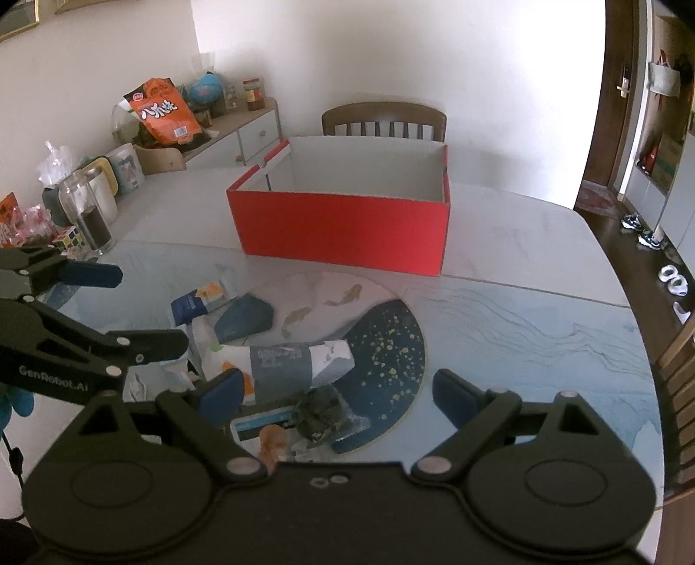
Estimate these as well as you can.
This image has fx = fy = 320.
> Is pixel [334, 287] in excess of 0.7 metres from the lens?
no
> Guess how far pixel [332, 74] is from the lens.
approximately 103.4 centimetres
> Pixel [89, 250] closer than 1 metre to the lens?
yes
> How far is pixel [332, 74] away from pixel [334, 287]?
approximately 105.4 centimetres
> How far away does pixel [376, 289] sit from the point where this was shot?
approximately 39.3 centimetres
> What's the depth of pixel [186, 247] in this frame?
approximately 49.7 centimetres
